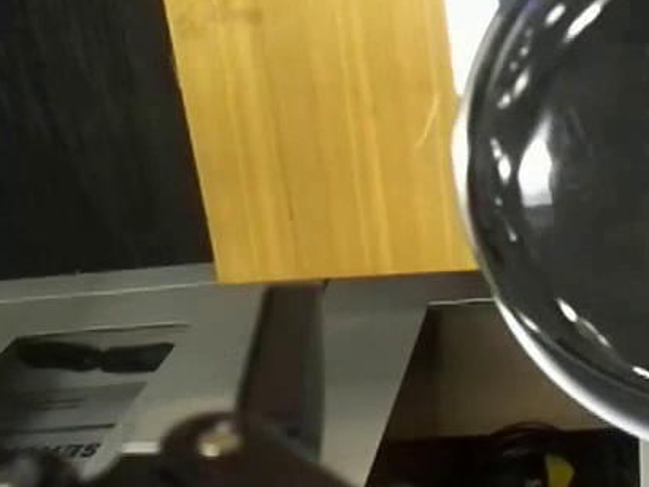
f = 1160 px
The z-distance from the camera to the surface at <222, 80> is 853 mm.
Of the lid at <633, 40> and the surface at <142, 303>, the camera is farther from the surface at <142, 303>.
Along the camera's viewing axis, the surface at <429, 343> is 1054 mm out.
The Euclidean distance from the surface at <222, 80> to the lid at <633, 40> measures 677 mm.
Relative to the camera, the surface at <249, 210> sits at a depth of 887 mm.
The difference in camera distance, the surface at <86, 130> minus the surface at <638, 205>, is 1072 mm.
Relative to the camera, the surface at <211, 49> sits at a depth of 846 mm.
